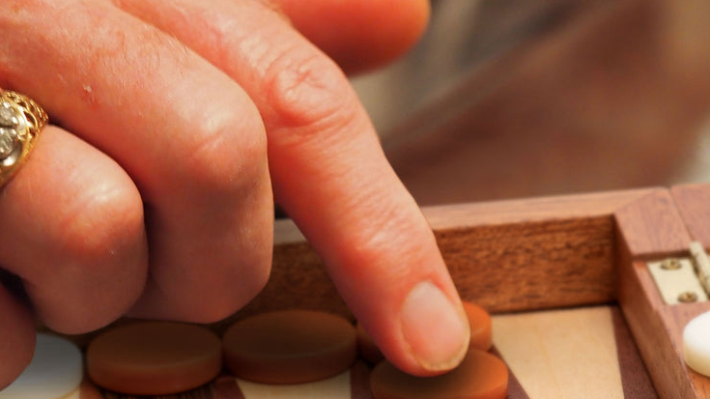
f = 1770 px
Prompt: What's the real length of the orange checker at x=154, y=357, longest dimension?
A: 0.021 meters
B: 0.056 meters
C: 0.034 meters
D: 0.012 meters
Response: C

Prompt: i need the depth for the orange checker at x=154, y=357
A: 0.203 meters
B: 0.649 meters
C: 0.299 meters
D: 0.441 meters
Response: D

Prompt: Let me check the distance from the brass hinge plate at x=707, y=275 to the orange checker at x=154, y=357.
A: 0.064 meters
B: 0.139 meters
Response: B

